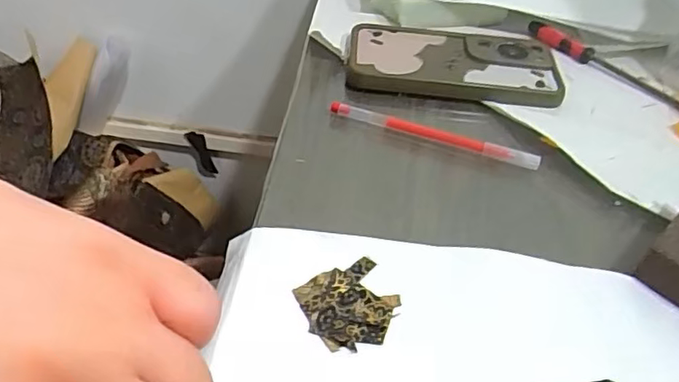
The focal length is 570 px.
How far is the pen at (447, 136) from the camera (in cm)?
38.5
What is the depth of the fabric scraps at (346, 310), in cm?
28.3
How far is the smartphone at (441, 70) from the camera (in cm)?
44.5
